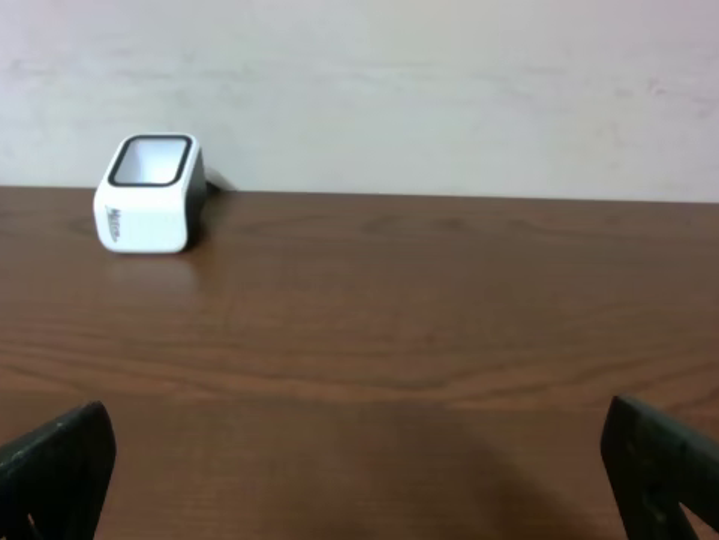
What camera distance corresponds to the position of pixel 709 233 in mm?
531

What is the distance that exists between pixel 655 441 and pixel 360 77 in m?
0.517

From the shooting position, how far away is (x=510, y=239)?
0.512 metres

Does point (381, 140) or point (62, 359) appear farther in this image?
point (381, 140)

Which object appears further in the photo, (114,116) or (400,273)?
(114,116)

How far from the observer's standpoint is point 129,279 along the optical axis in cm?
43.8

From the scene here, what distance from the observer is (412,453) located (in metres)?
0.286

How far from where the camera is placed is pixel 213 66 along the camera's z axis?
0.534 metres

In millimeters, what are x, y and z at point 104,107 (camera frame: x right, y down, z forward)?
(-300, -191, 561)

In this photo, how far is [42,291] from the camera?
42.0 cm

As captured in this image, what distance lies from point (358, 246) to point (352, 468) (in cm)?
25.9

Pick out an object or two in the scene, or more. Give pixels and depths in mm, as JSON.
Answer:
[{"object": "pale wall", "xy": [477, 75], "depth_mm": 531}]

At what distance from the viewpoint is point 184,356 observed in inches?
13.94

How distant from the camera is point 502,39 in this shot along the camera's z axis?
512 millimetres

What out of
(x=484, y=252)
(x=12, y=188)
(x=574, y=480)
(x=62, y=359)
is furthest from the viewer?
(x=12, y=188)

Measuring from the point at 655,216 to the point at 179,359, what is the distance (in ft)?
1.750

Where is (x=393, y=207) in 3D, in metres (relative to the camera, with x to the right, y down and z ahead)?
(0.040, -0.073, 0.575)
